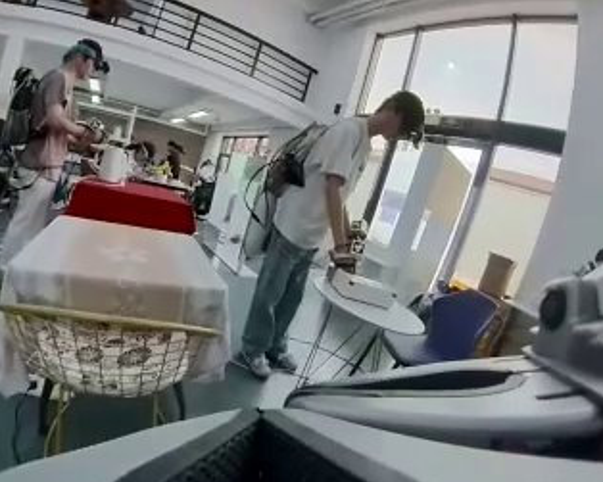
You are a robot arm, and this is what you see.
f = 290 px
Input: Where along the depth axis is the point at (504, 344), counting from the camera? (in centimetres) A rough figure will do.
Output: 273 cm
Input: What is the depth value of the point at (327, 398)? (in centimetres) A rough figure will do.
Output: 9 cm
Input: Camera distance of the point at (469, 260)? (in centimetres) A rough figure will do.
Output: 363 cm
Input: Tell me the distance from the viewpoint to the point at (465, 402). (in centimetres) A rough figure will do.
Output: 7 cm
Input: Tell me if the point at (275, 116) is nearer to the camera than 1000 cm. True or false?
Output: true
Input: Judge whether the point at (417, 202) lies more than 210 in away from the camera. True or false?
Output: false
